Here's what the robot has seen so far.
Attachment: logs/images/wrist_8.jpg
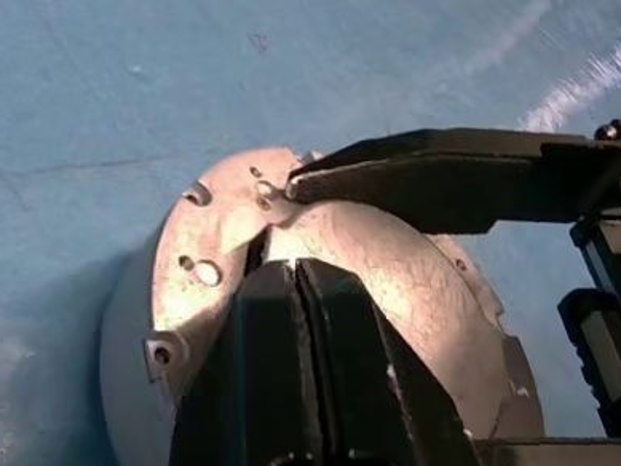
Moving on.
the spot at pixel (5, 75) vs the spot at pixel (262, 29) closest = spot at pixel (5, 75)
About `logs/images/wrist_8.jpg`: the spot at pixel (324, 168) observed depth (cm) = 13.4
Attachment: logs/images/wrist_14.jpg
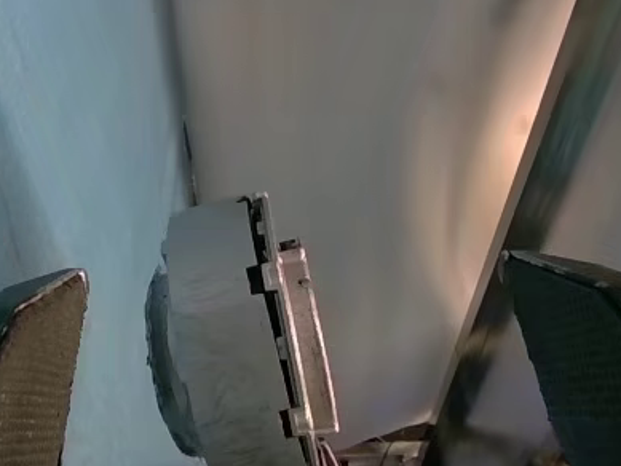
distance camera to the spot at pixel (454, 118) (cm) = 79.5
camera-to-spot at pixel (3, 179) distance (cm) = 23.0
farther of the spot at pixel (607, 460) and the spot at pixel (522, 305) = spot at pixel (522, 305)
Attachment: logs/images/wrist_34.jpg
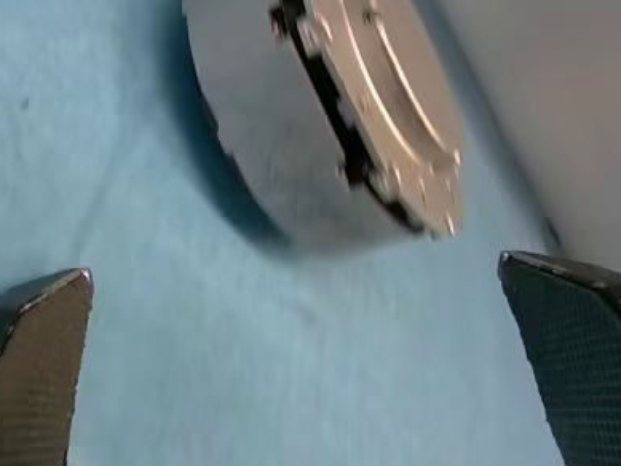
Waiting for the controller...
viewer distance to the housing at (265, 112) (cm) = 13.4
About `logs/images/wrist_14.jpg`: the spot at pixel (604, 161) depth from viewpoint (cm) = 82.4
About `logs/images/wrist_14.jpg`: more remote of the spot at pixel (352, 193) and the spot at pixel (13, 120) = spot at pixel (352, 193)
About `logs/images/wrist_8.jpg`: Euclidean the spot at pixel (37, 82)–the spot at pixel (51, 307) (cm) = 7.4
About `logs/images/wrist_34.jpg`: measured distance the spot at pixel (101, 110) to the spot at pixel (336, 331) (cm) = 9.4
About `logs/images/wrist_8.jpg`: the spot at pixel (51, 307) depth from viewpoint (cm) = 14.6
